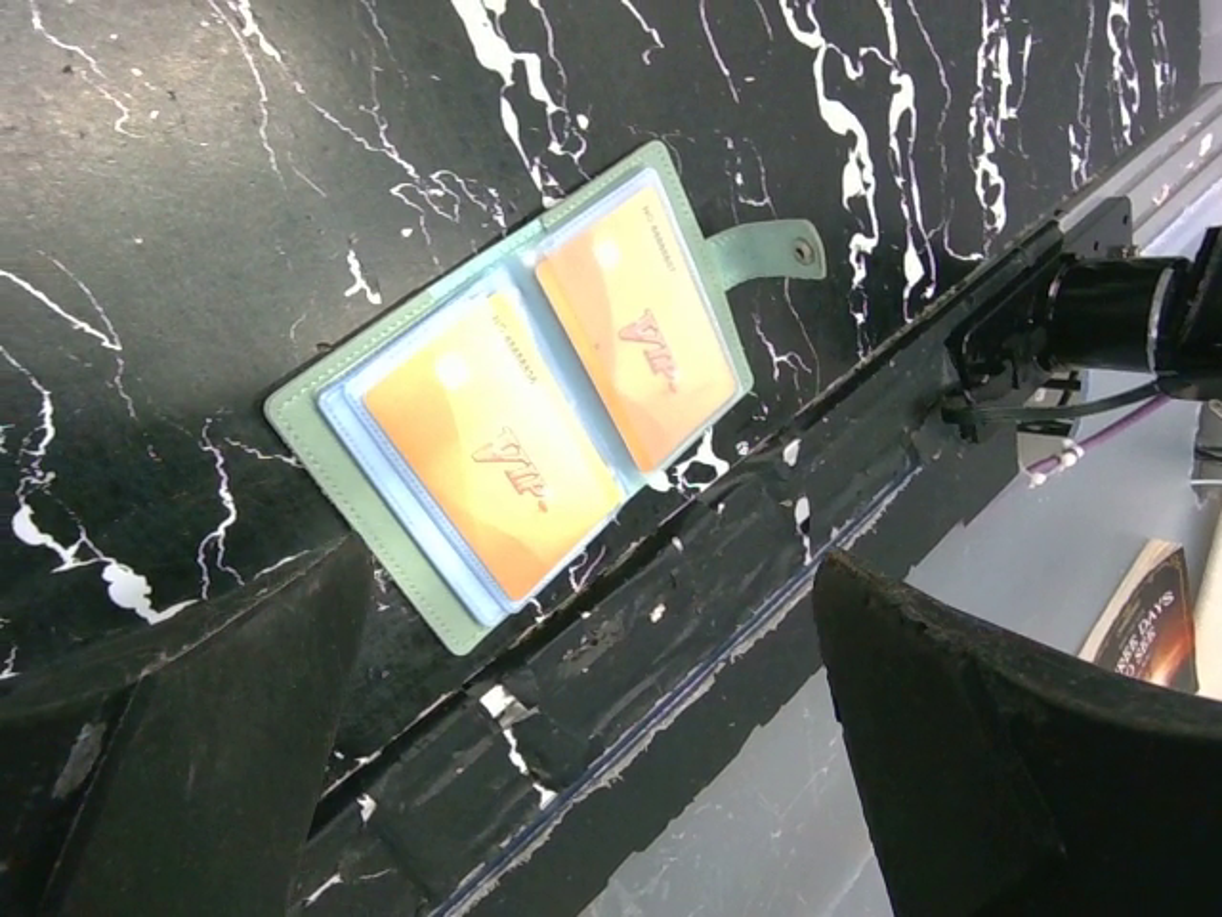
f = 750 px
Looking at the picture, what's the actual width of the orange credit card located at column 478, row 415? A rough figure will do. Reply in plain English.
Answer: Just about 5cm.
